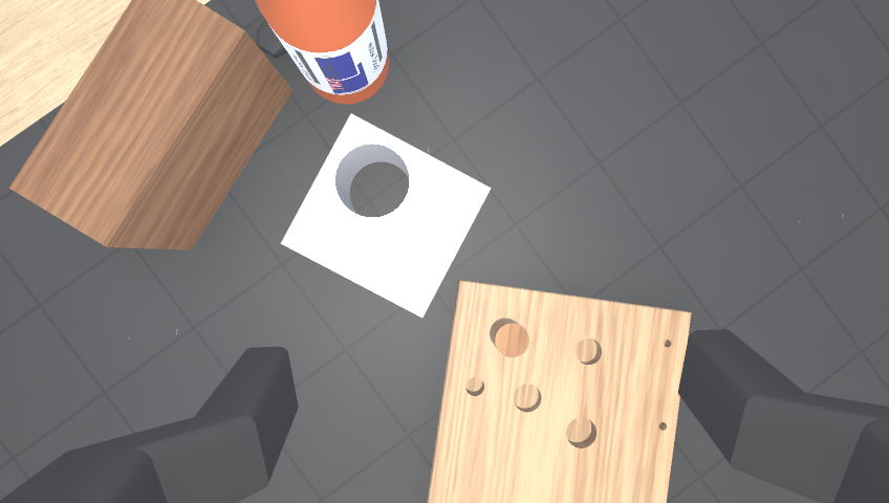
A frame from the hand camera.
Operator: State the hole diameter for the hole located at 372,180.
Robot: 1.3 inches.
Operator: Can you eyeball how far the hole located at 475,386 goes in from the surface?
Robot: 0.3 inches.
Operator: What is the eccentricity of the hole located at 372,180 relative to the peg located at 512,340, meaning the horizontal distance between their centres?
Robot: 3.9 inches.
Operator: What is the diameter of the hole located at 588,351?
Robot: 0.5 inches.
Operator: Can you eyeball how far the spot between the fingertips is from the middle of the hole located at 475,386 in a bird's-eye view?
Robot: 1.6 inches.
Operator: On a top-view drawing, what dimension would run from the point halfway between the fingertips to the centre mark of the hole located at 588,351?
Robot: 2.9 inches.
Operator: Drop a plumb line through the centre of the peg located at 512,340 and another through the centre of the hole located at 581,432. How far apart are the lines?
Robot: 2.6 inches.
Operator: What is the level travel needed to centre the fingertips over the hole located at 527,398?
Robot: 2.3 inches.
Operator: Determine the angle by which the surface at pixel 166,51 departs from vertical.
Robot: 90 degrees.
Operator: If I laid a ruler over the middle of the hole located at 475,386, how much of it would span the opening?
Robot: 0.4 inches.
